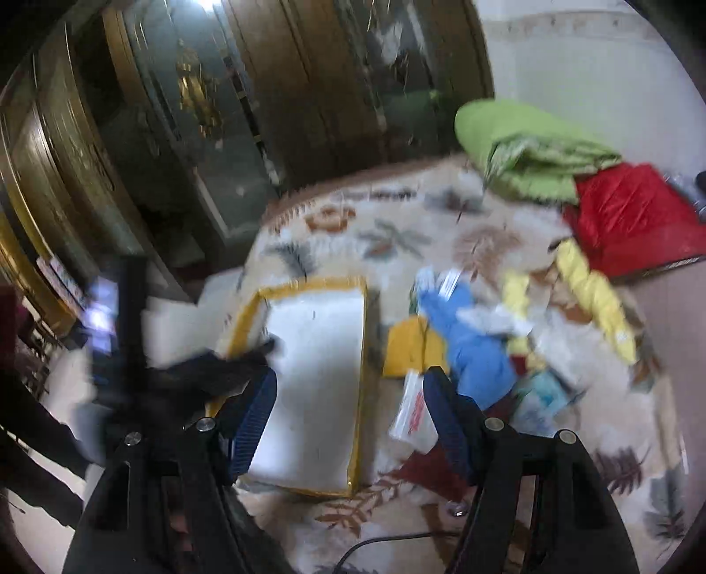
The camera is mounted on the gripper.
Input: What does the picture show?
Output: A gripper is held over a patterned bedspread with a yellow-edged white panel, a pile of colourful cloths and folded green and red bedding, with wooden cabinets behind.
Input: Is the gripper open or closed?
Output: The gripper is open.
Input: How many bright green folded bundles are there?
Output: There is one bright green folded bundle.
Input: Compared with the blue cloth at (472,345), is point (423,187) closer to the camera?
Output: no
